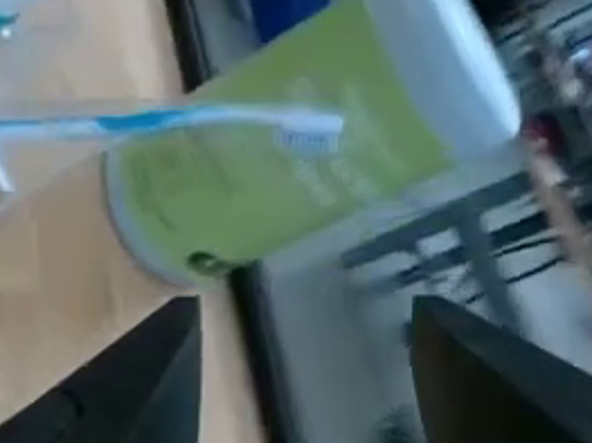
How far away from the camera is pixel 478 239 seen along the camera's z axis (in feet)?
9.082

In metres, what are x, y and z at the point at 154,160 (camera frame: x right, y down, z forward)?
(-0.079, -0.034, 0.395)

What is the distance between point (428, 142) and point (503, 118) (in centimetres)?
3.8

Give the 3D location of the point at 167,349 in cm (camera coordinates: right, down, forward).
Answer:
(-1.5, 1.5, 8.3)

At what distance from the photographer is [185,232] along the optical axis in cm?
39.7

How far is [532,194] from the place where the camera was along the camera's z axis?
2.829 metres

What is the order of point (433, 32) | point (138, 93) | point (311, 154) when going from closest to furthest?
point (433, 32) < point (311, 154) < point (138, 93)

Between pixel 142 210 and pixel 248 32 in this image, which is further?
pixel 248 32

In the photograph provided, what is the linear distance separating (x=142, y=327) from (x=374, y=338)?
2.923 metres

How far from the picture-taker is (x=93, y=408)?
6.8 cm

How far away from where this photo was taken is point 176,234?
1.310 ft

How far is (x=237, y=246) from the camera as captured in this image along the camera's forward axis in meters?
0.407

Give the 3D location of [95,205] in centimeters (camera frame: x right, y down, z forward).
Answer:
(-11.4, -0.9, 40.3)

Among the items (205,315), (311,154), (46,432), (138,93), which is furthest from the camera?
(138,93)

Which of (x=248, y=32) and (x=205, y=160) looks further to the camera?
(x=248, y=32)

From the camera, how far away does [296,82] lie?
1.168ft

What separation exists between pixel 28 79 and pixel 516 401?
378mm

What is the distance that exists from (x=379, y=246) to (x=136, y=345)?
2935 millimetres

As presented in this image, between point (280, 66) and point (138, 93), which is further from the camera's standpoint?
point (138, 93)

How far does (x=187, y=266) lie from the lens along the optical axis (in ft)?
1.359

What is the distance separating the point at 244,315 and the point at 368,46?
0.214 meters

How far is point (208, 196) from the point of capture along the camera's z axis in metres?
0.384

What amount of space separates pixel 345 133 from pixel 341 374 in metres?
2.304
